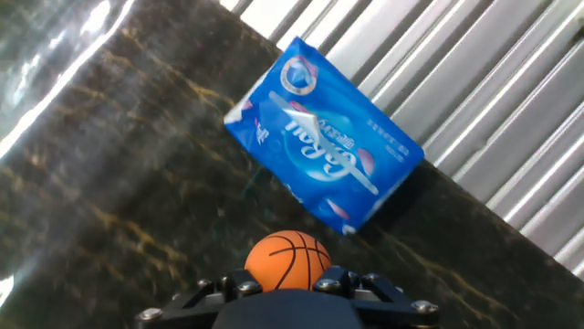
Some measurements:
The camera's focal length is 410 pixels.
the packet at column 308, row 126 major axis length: 137 mm
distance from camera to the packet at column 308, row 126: 311 mm
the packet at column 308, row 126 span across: 95 mm
